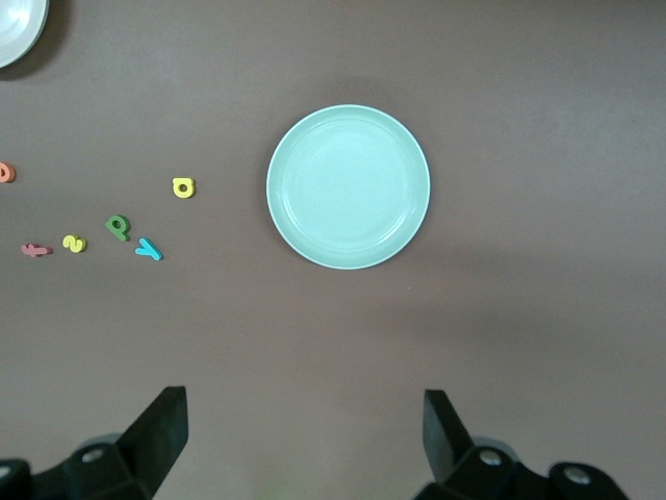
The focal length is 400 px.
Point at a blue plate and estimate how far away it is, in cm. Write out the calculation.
Pixel: (348, 182)
Edge pixels: (348, 105), (348, 269)
Size in the image = 269 - 105 = 164 px
True size ≈ 19.9 cm
Depth = focal length × true size / size in the image = 400 × 19.9 / 164 = 48.5 cm
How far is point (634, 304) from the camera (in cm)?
55.0
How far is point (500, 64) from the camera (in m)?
0.477
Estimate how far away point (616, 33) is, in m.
0.469
